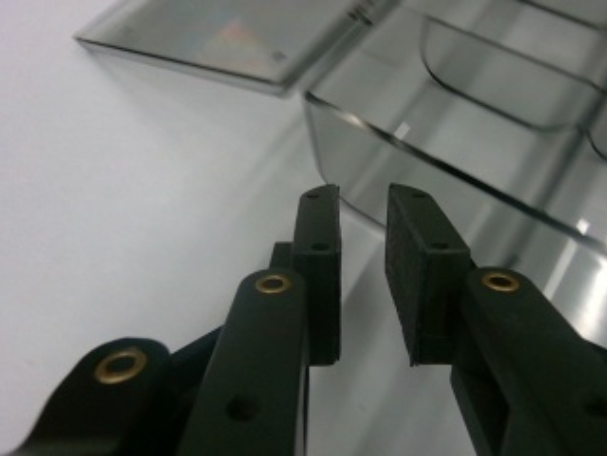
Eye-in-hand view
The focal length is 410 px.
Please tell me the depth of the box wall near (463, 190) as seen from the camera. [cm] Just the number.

13.0

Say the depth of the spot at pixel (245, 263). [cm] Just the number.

13.0

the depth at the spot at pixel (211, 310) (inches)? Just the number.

4.9

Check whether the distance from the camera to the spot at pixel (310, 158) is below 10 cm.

no

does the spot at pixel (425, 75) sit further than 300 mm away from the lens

no

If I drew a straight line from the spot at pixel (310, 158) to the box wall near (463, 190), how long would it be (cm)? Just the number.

5.3

